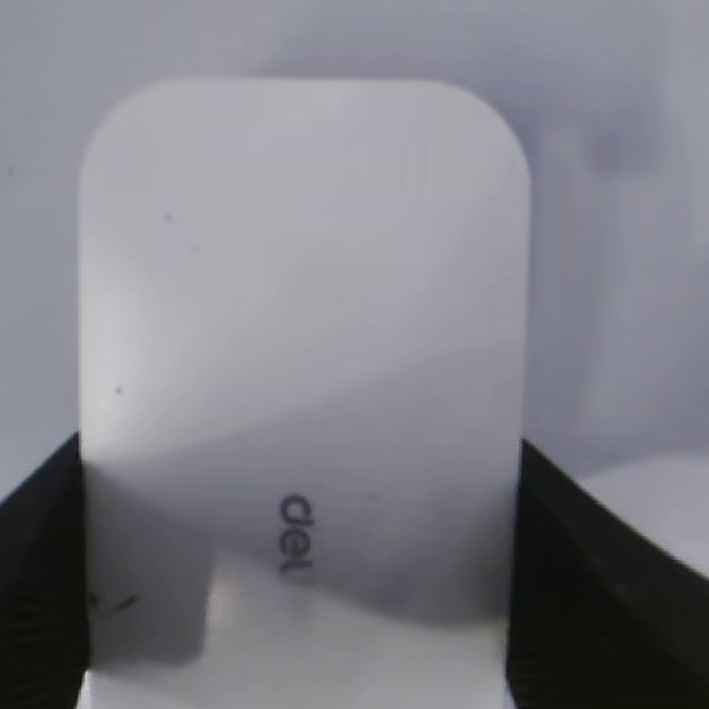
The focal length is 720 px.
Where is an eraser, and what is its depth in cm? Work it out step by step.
Position in the image: (299, 265)
Edge pixels: (304, 80), (304, 582)
Apparent size = 582 − 80 = 502 px
Real size ≈ 6.6 cm
Depth = focal length × real size / apparent size = 720 × 6.6 / 502 = 9.5 cm
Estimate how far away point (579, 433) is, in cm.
13.7
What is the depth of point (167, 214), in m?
0.093
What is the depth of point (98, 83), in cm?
12.4
